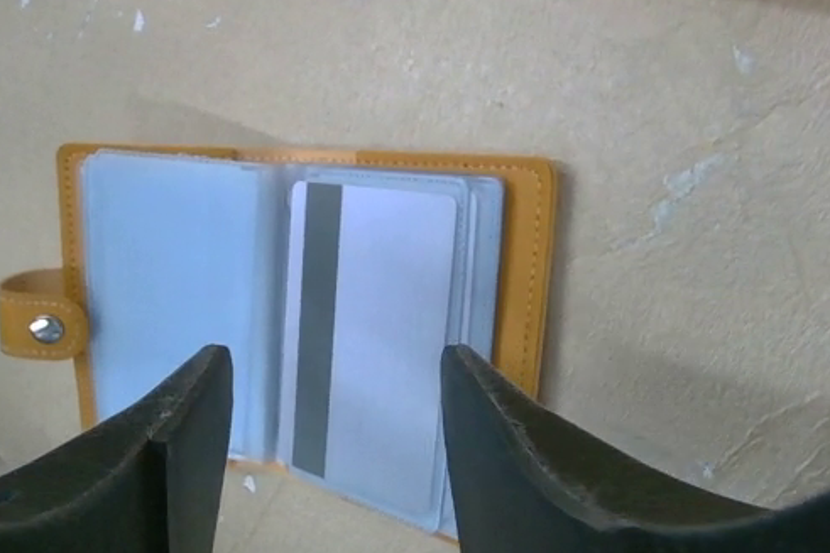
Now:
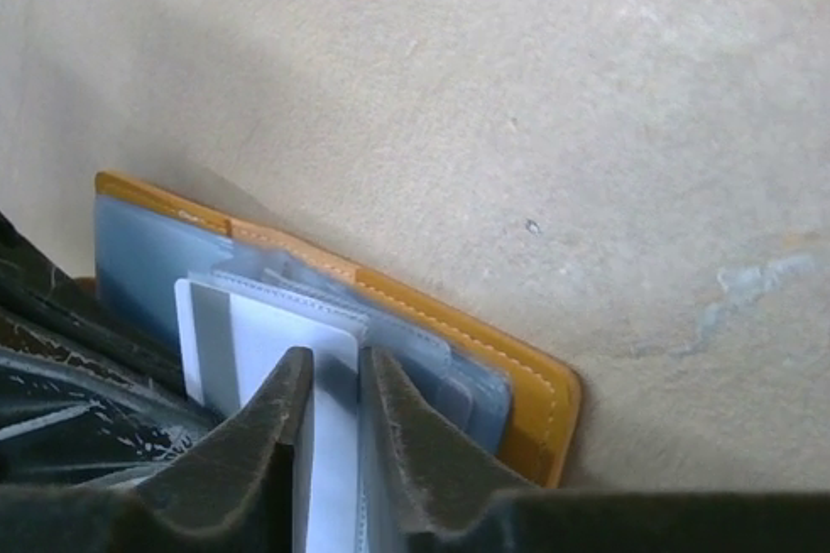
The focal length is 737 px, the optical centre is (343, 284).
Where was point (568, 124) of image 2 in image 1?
[543, 100]
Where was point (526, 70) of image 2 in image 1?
[506, 68]
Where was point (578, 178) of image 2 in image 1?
[556, 136]
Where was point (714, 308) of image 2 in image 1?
[664, 203]
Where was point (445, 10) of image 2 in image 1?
[435, 36]
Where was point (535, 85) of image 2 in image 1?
[514, 78]
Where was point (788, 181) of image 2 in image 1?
[699, 111]
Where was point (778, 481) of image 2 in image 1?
[725, 306]
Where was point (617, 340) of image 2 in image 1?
[600, 242]
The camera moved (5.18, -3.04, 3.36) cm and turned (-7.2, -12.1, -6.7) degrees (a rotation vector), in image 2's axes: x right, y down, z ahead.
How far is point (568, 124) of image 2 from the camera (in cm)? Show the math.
Same point in image 1: (543, 100)
Lens distortion: small
With the camera's turn undone = (543, 100) rotated by (7.2, 12.1, 6.7) degrees = (765, 14)
Shift in x = 765 - 568 = 197 px
Pixels from centre = 765 - 343 = 422 px
Depth = (focal length × move right - pixels from centre × move ahead) / shift = (737 × 5.18 - 422 × 3.36) / 197 = (3817.66 - 1417.92) / 197 = 2399.74 / 197 = 12.2 cm
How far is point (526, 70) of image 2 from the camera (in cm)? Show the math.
Same point in image 1: (506, 68)
Lens distortion: small
With the camera's turn undone = (506, 68) rotated by (7.2, 12.1, 6.7) degrees = (726, -26)
Shift in x = 726 - 526 = 200 px
Pixels from centre = 726 - 343 = 383 px
Depth = (focal length × move right - pixels from centre × move ahead) / shift = (737 × 5.18 - 383 × 3.36) / 200 = (3817.66 - 1286.88) / 200 = 2530.78 / 200 = 12.7 cm
